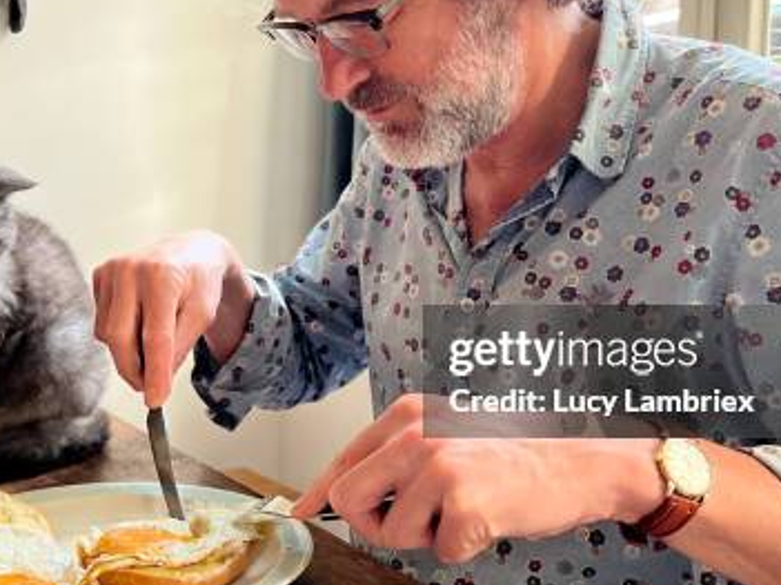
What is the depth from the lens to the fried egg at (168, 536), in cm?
74.2
